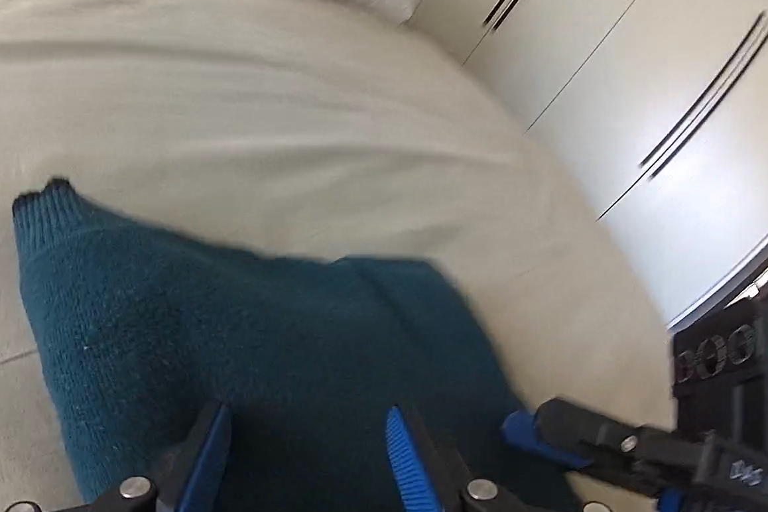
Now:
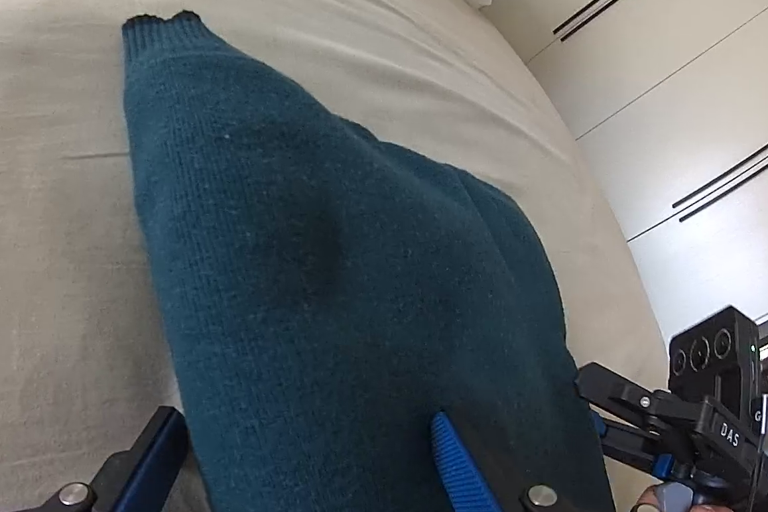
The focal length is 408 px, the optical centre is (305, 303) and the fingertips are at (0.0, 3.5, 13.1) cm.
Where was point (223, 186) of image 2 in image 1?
[89, 404]
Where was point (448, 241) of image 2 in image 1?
[335, 363]
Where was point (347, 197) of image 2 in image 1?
[215, 362]
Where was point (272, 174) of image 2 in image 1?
[130, 375]
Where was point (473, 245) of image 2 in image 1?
[370, 350]
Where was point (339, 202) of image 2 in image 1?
[207, 371]
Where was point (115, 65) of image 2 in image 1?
[11, 258]
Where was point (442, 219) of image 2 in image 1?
[327, 340]
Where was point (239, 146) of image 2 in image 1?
[98, 354]
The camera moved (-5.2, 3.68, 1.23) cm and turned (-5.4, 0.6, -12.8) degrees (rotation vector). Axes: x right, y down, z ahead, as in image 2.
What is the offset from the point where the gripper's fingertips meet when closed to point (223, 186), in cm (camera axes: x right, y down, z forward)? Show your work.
Match in image 1: (89, 404)
Lens distortion: too large to triangulate
Estimated depth ≈ 11.2 cm
Right of the camera ≈ -2.3 cm
Down from the camera ≈ -3.4 cm
Offset = (right, down, depth) - fingertips = (-2.3, -3.4, 11.2) - (0.0, 3.5, 13.1) = (-2.3, -6.9, -1.9) cm
Between the fingers? no
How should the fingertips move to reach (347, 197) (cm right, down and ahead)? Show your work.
Match in image 1: (215, 362)
Lens distortion: small
Without the rotation = (215, 362) rotated by (5.4, -0.6, 12.8) degrees = (205, 302)
Disparity in x = 205 - 347 = -142 px
Pixels from centre = 205 - 305 = -100 px
Depth = (focal length × move right - pixels from centre × move ahead) / disparity = (408 × (-5.2) - (-100) × 1.23) / (-142) = (-2121.6 - (-123)) / (-142) = -1998.6 / (-142) = 14.1 cm
Right of the camera = (x - centre x) × depth / focal length = (347 - 305) × 14.1 / 408 = 1.5 cm
Down from the camera = (y - centre y) × depth / focal length = (197 - 303) × 14.1 / 408 = -3.7 cm
Offset = (right, down, depth) - fingertips = (1.5, -3.7, 14.1) - (0.0, 3.5, 13.1) = (1.5, -7.2, 1.0) cm
Between the fingers? no
